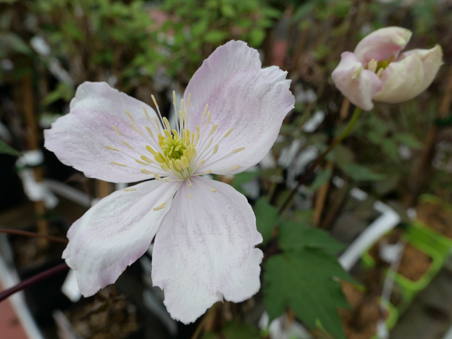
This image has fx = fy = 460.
Which is further off, the plant pot seen at (45, 287) or the pink flower bud?
Answer:
the plant pot
Is it the pink-tinged petal seen at (206, 250) or the wooden stake seen at (34, 146) that's closer to the camera?
Answer:
the pink-tinged petal
Edge to edge, how wide is the pink-tinged petal seen at (206, 250)? Report lengths in cm.
Answer:
about 2.6 cm
